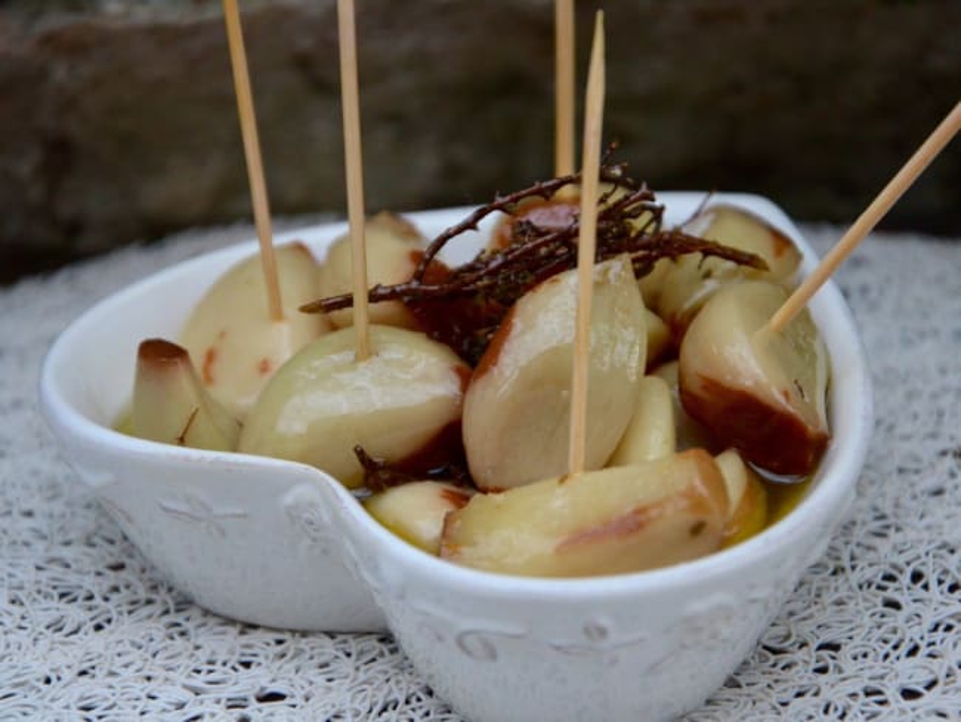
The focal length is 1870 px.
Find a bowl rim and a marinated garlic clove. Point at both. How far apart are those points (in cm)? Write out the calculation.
Bowl rim: at (488, 582), depth ≈ 20.2 cm
Marinated garlic clove: at (595, 521), depth ≈ 20.6 cm
Gap across the image ≈ 1.3 cm
Depth gap = 20.6 - 20.2 = 0.4 cm
Distance = √(gap across the image² + depth gap²) = √(1.3² + 0.4²) = 1.4 cm
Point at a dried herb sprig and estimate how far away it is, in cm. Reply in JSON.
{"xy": [531, 258], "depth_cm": 23.9}
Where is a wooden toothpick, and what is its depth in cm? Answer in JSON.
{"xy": [586, 246], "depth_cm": 21.1}
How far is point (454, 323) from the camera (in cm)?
25.1
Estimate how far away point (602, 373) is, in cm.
22.3
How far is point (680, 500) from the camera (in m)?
0.20
